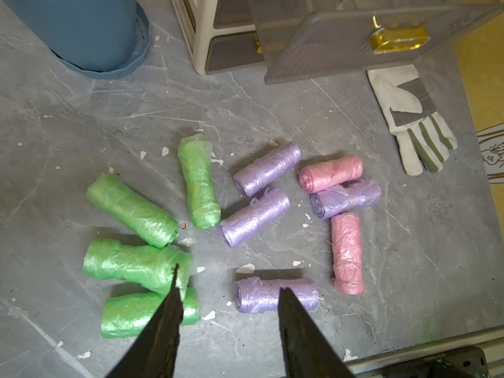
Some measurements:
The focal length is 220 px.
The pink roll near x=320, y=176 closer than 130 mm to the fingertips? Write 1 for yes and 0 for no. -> 0
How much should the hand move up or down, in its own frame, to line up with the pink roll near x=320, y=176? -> Move the gripper 55 mm down.
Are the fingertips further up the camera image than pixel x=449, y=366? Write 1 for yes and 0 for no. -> 1.
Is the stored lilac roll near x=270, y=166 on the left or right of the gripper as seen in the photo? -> It's right for the stored lilac roll near x=270, y=166.
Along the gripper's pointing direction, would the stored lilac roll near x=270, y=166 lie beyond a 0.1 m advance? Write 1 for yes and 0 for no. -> 1
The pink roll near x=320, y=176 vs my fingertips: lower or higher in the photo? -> In the photo, the pink roll near x=320, y=176 appears higher than the fingertips.
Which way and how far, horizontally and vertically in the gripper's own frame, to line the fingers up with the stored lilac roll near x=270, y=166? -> It's 59 mm right and 36 mm down.
